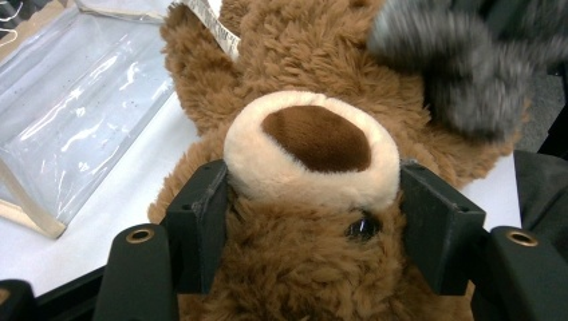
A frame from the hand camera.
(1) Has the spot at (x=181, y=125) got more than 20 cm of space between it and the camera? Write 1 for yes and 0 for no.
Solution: 1
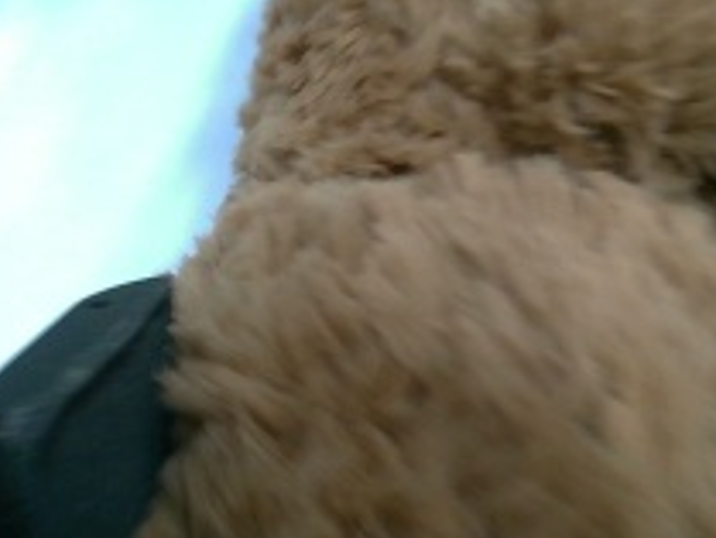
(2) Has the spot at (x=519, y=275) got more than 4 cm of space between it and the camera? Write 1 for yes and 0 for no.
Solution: 1
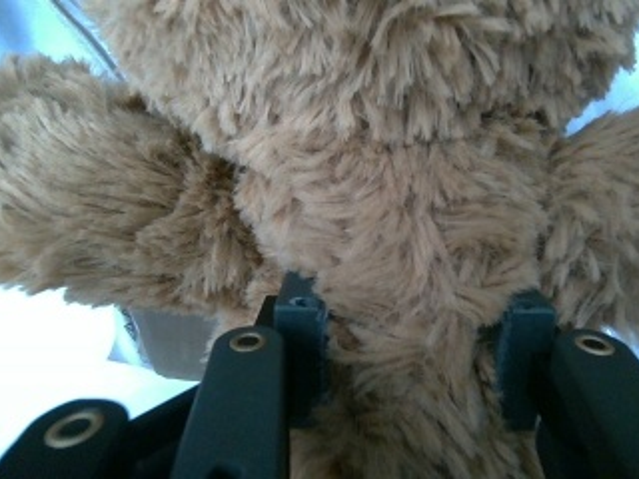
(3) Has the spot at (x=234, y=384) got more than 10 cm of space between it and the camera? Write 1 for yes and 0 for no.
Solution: 0
